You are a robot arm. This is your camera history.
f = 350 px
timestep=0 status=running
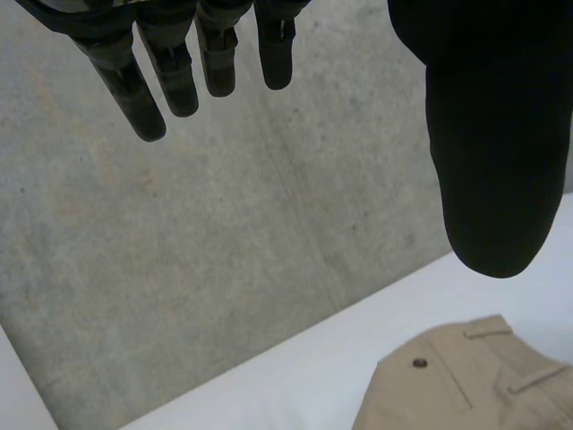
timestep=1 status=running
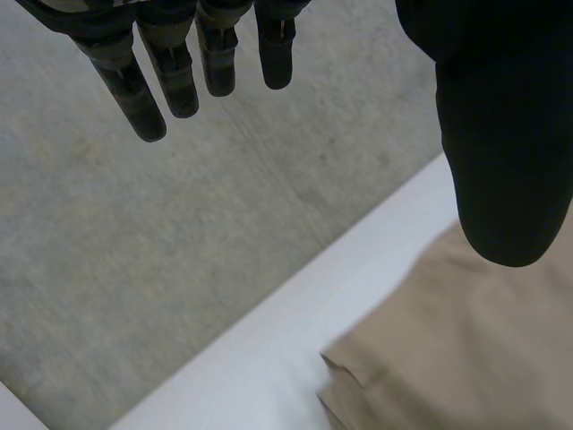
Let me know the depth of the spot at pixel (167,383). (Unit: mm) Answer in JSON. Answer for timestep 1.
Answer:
{"estimate_mm": 609}
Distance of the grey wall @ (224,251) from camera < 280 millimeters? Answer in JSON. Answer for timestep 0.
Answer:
{"estimate": false}
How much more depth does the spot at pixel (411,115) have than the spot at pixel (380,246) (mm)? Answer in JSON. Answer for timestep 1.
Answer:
{"estimate_mm": 185}
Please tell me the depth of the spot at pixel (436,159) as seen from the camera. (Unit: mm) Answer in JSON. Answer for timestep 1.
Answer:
{"estimate_mm": 767}
